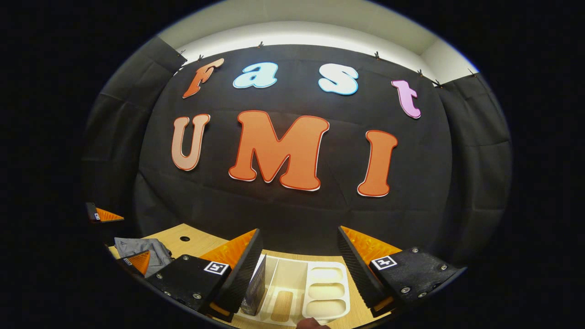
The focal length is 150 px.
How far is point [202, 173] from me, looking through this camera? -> Its depth is about 0.553 m.
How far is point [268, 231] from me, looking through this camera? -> Its depth is about 0.561 m.
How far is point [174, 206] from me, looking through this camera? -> Its depth is about 0.582 m.
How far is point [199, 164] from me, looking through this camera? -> Its depth is about 0.550 m.
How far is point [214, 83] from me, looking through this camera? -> Its depth is about 0.548 m.
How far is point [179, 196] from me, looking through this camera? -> Its depth is about 0.576 m.
